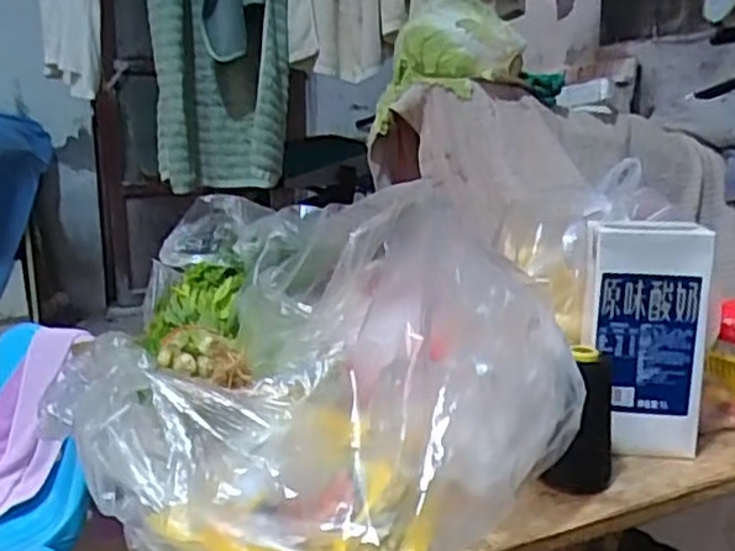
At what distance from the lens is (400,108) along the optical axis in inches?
56.14

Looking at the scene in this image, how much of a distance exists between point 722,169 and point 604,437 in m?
1.159

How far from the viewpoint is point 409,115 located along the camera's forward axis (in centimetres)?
142.0

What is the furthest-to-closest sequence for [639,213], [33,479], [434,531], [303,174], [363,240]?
[303,174] → [33,479] → [639,213] → [363,240] → [434,531]

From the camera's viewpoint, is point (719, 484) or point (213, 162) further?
point (213, 162)

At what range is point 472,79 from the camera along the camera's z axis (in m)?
1.421

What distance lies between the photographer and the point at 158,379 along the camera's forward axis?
474 millimetres

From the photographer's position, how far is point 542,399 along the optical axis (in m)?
0.558

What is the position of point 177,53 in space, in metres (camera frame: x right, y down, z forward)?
(-0.421, -0.491, 1.706)

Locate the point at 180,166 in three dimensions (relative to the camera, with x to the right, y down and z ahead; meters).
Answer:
(-0.422, -0.247, 1.743)

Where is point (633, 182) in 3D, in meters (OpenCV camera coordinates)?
(0.310, -0.109, 0.912)

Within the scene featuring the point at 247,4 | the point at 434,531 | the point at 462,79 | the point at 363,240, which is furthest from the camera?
the point at 247,4

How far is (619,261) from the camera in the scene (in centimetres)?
64.1

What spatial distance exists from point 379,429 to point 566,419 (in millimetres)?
143

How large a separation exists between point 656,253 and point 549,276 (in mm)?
146

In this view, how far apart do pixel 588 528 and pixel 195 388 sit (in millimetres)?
301

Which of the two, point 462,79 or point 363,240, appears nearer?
point 363,240

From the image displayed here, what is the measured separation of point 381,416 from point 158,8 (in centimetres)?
149.7

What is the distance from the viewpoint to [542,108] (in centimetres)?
142.2

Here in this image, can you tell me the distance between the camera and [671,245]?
639mm

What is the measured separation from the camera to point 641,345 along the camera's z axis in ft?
2.146

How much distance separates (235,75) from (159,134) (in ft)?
0.768

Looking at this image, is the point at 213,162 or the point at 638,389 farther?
the point at 213,162
